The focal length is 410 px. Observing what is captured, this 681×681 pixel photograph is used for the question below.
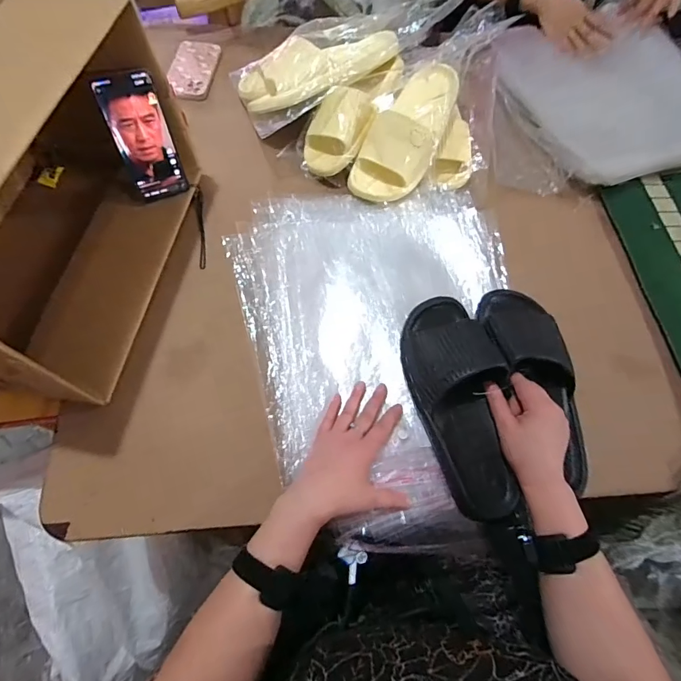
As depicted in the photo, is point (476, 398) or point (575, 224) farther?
point (575, 224)

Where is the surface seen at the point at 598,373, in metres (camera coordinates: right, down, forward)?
(0.394, 0.050, 0.624)

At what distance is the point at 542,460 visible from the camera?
17.98 inches

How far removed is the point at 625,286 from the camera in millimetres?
667

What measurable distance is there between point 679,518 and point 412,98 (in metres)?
0.755

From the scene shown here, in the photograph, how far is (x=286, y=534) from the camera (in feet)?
1.348

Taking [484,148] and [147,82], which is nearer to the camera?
[147,82]

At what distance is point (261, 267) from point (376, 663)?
45.3cm

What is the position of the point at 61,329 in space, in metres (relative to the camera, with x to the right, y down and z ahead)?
(-0.361, -0.014, 0.529)

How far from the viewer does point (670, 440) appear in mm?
563

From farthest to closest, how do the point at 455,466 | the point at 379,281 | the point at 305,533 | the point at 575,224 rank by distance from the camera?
the point at 575,224 → the point at 379,281 → the point at 455,466 → the point at 305,533

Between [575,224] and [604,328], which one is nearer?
[604,328]

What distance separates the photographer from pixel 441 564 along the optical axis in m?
0.600

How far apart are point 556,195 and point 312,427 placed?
59.9 centimetres

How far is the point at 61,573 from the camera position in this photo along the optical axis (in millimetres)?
706

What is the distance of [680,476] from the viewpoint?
536mm

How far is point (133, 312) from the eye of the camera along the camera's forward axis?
1.838ft

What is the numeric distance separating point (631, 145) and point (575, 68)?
0.670ft

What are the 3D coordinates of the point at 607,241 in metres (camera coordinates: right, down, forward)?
(0.466, -0.173, 0.714)

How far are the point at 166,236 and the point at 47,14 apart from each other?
10.54 inches

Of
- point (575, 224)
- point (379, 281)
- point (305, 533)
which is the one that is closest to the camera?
point (305, 533)

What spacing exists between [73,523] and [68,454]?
78 mm

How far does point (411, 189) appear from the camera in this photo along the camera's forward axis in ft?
2.146
